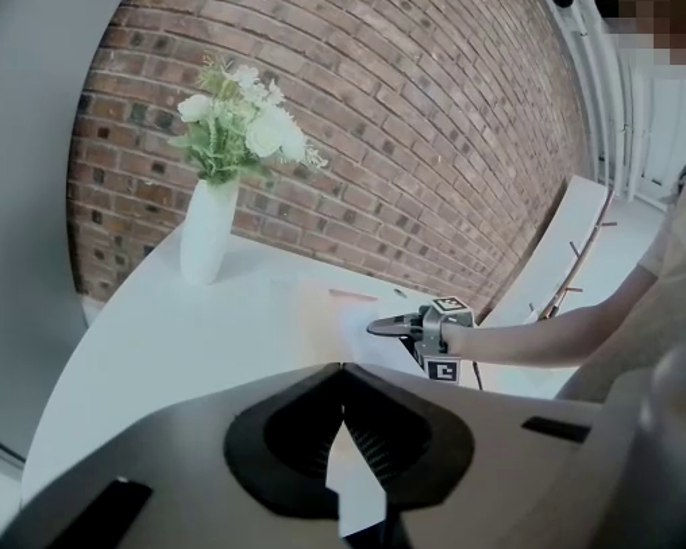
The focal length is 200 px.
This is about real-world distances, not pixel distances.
distance from point (521, 314) to point (496, 350) is roughly 1343mm
The camera sees point (455, 134) at a depth of 565mm.
Of the two, point (521, 314) and point (347, 200), the farther is point (521, 314).
Straight-line distance, point (165, 333) to point (184, 164): 419mm.
Measured from the camera, the farther of point (184, 164) and point (165, 333) is point (184, 164).
Point (496, 350) is at a depth of 252mm.
The segment joining point (347, 200) and point (455, 134) has a length of 461mm.
